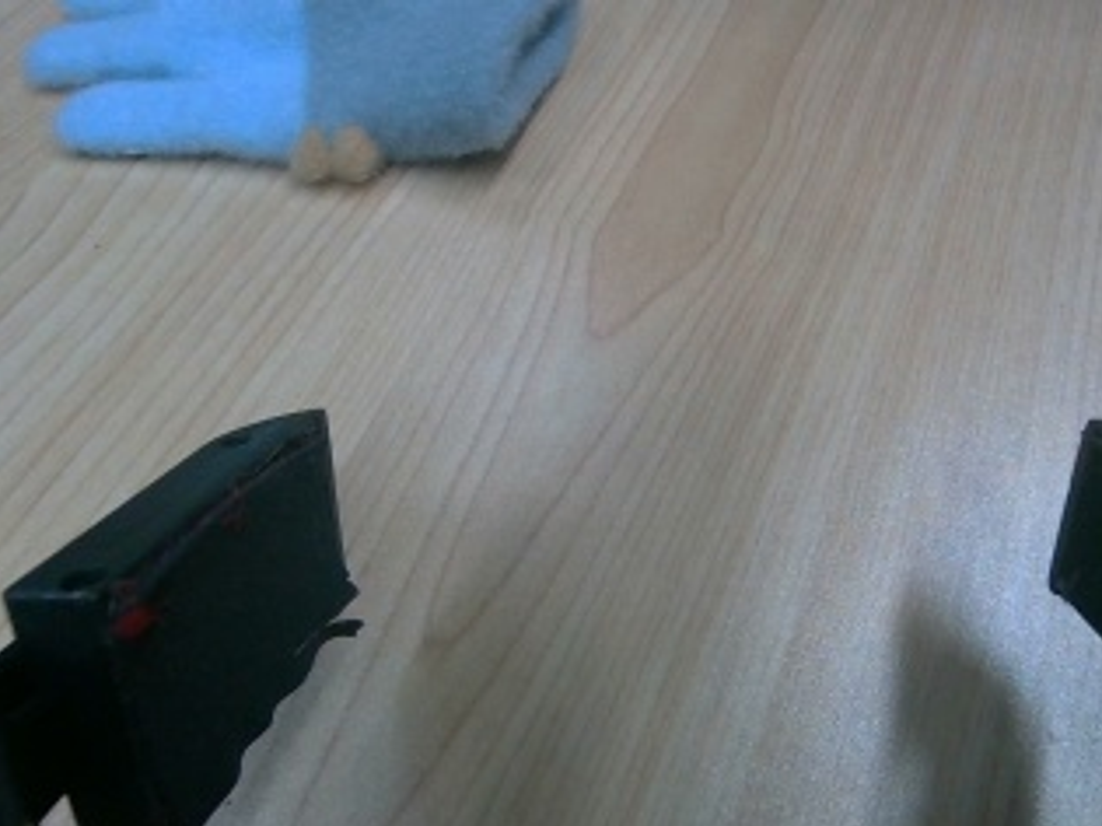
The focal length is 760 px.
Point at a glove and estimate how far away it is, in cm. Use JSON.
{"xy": [320, 85], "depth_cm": 15.8}
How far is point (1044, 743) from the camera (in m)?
0.100
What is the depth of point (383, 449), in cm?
12.6
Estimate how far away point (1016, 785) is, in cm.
9.7
